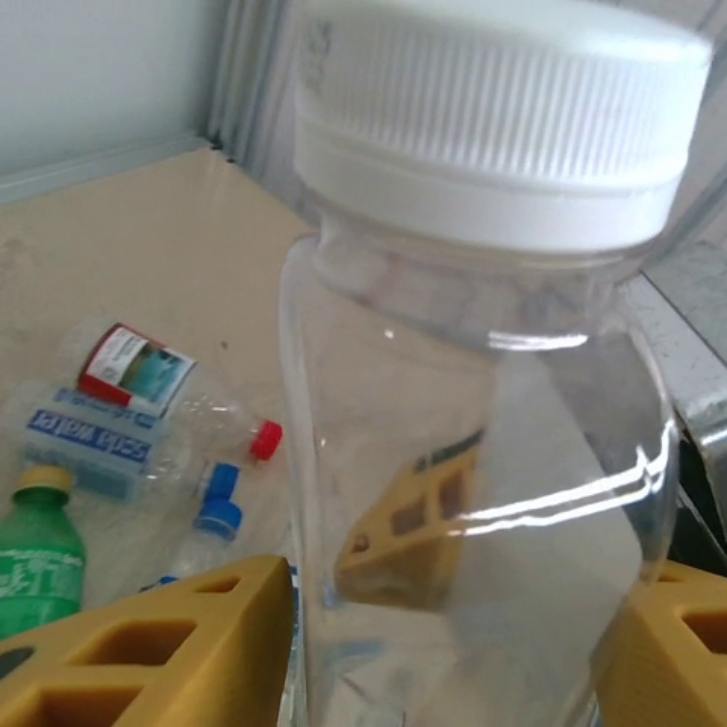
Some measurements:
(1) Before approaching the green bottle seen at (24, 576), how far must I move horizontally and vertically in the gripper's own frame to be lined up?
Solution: left: 228 mm, down: 181 mm
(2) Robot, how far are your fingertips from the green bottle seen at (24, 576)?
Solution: about 338 mm
